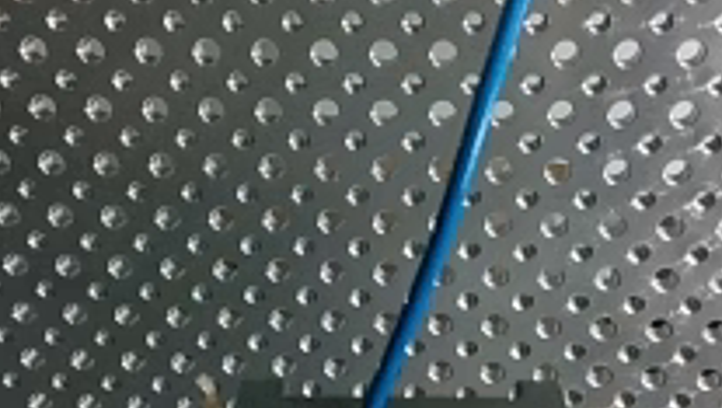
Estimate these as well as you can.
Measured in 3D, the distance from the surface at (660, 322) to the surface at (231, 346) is 16 cm.
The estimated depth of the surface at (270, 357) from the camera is 40 cm.
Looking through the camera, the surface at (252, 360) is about 40 cm away.
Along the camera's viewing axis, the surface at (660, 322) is 38 cm out.
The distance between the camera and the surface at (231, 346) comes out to 40 cm.
